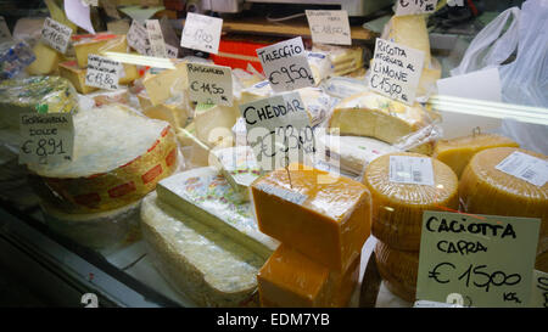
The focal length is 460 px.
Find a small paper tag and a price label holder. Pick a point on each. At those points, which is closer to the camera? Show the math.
Small paper tag: at (396, 71), depth ≈ 80.1 cm
Price label holder: at (476, 259), depth ≈ 51.2 cm
Compare the depths: 51.2 < 80.1
Closer: price label holder
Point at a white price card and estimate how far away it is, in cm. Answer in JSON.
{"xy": [279, 130], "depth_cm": 63.2}
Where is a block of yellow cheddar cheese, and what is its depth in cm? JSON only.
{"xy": [314, 213], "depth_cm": 56.7}
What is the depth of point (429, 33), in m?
0.938
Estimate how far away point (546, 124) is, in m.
0.737
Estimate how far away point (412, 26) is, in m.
0.902
